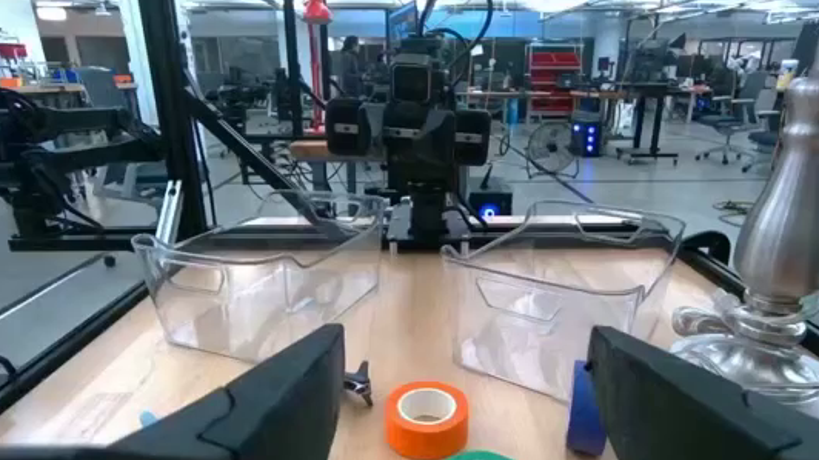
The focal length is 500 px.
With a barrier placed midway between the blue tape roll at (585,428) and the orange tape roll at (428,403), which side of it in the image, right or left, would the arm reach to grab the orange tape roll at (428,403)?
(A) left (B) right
A
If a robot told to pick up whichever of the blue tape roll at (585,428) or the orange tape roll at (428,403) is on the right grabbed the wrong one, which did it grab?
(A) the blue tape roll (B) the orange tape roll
B
